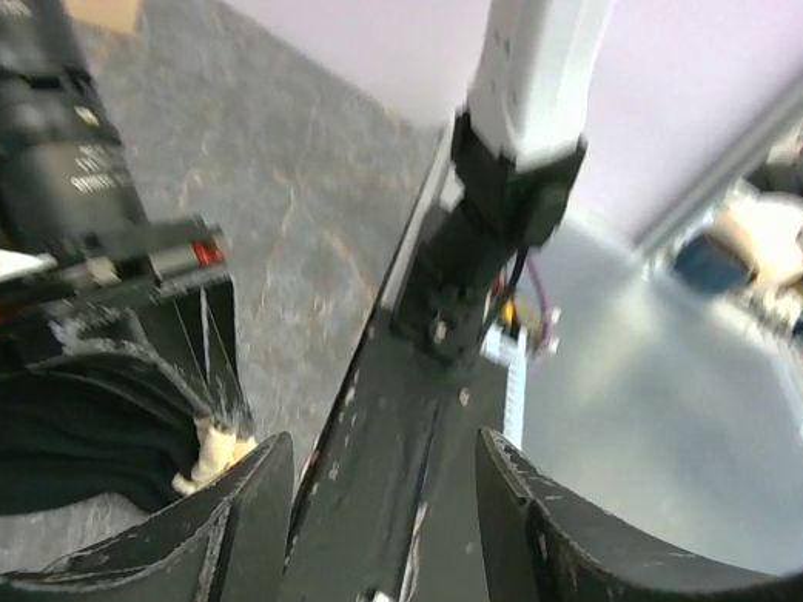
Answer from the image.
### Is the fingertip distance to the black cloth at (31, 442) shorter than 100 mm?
No

